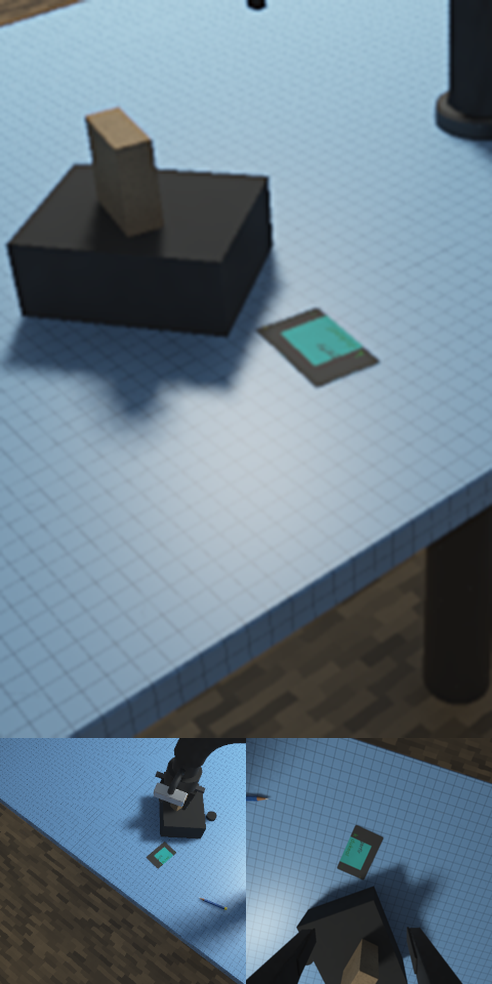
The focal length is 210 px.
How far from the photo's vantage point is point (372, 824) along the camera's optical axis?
14.41 inches

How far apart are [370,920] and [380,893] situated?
7.0 cm

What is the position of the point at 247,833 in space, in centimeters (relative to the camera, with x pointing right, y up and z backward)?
(-20.9, 4.8, -37.5)

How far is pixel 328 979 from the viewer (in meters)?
0.362

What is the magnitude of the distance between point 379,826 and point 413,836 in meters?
0.062

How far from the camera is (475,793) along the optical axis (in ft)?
1.149

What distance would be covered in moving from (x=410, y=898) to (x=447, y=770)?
0.754 ft

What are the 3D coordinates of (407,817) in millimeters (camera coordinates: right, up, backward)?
(65, 74, -362)

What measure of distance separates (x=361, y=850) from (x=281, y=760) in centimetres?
19.5

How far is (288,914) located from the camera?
1.338ft

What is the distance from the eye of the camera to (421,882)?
1.272ft

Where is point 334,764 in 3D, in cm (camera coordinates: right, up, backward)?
(-5.6, 15.6, -34.6)

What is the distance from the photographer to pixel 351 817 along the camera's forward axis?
0.364m

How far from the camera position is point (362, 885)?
39.2 cm

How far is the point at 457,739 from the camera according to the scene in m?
1.059

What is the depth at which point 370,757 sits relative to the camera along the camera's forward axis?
342 mm
